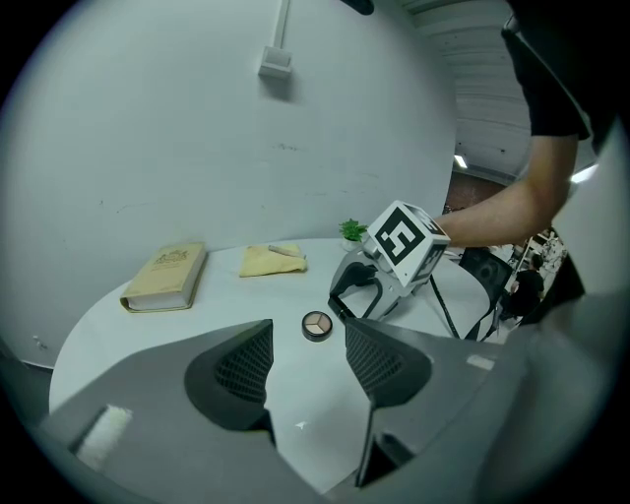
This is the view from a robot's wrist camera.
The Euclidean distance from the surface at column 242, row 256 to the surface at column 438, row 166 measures 64.8 in.
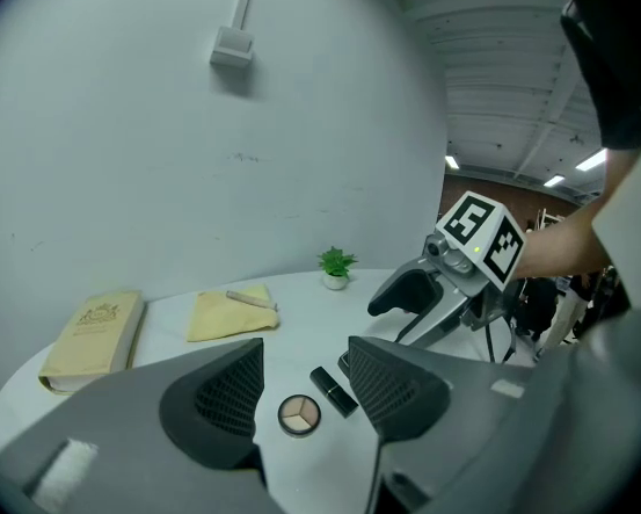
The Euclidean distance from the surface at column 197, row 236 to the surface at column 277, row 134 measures 12.8 in.
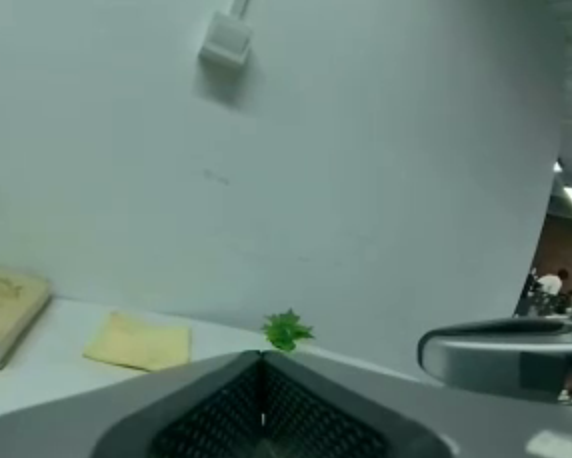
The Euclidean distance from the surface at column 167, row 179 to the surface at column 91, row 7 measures 14.4 in.
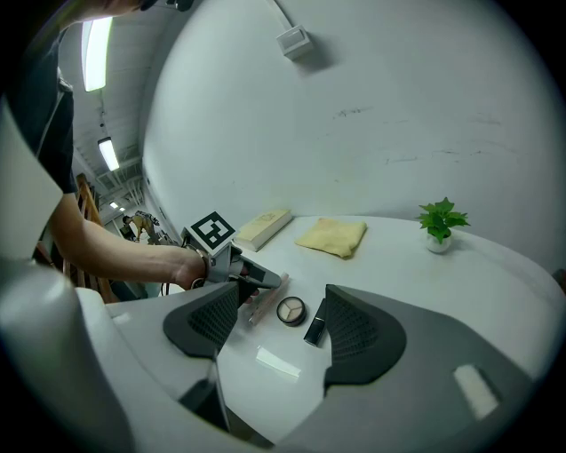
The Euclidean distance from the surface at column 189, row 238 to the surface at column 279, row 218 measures 13.3 in.
